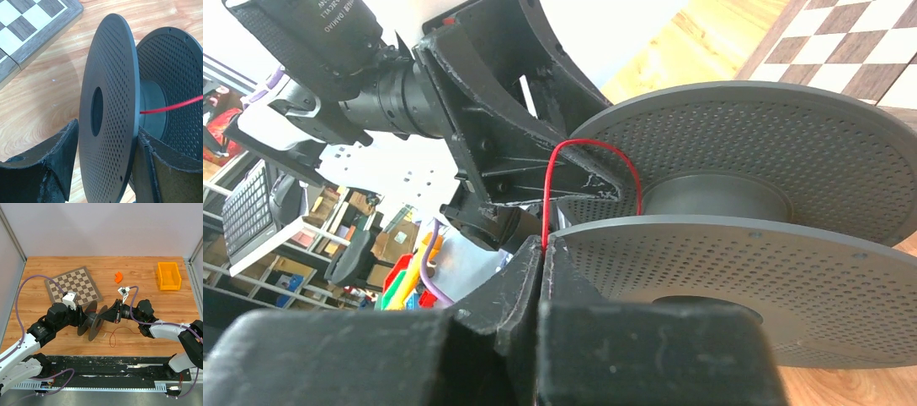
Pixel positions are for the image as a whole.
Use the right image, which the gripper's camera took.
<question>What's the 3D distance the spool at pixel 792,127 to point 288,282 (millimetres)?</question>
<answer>4604 mm</answer>
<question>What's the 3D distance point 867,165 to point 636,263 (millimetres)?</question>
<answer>106 mm</answer>
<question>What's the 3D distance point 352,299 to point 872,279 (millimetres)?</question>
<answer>4629 mm</answer>
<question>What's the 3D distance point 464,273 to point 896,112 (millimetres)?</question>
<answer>639 mm</answer>
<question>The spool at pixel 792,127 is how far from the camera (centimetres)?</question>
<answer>14.7 cm</answer>
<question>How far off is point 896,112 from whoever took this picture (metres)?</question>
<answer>0.238 m</answer>
